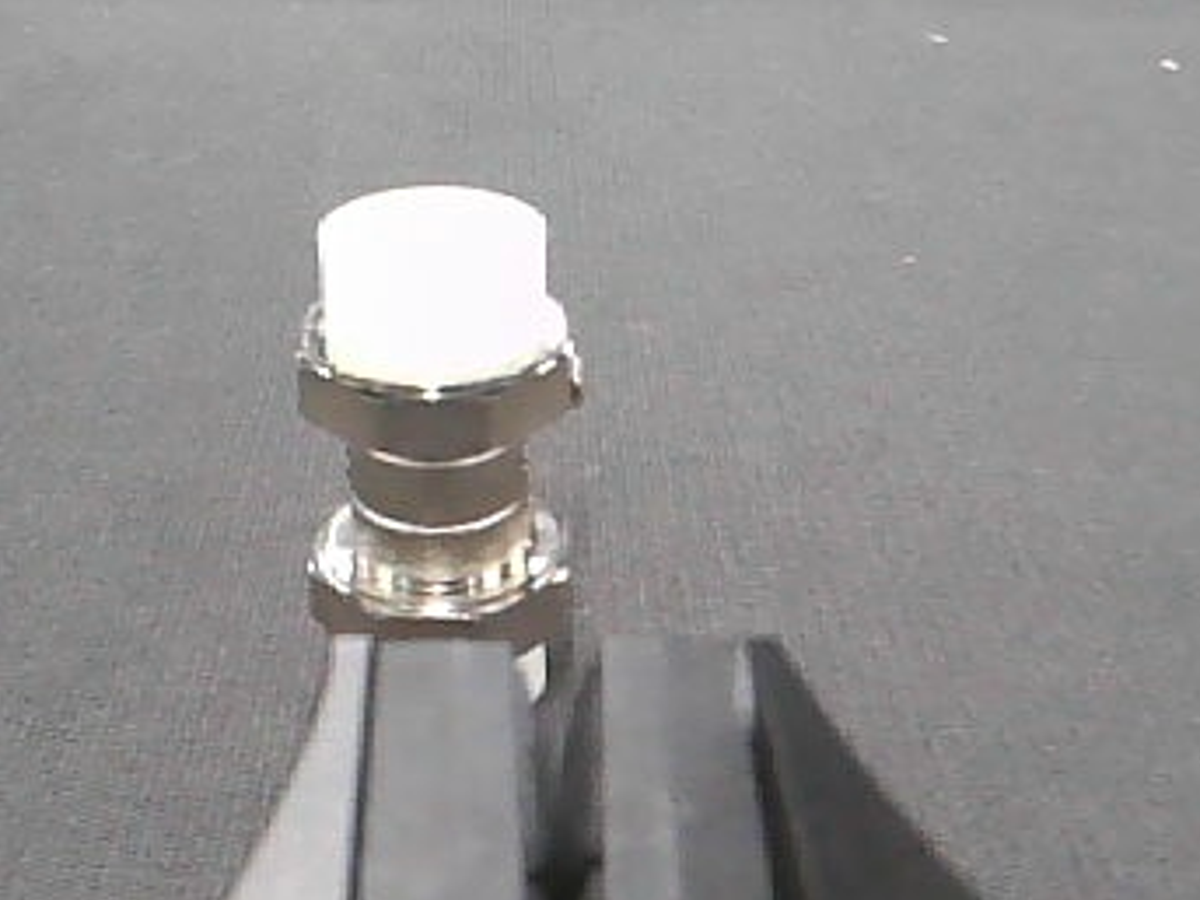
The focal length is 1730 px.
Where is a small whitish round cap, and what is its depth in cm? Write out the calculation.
Location: (435, 267)
Opposite edges: (324, 292), (544, 281)
Size in the image = √((544 - 324)² + (292 - 281)²) = 220 px
Real size ≈ 3.7 cm
Depth = focal length × real size / size in the image = 1730 × 3.7 / 220 = 29.1 cm
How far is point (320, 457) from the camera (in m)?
0.415
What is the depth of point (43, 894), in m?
0.284
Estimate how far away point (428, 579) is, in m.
0.307
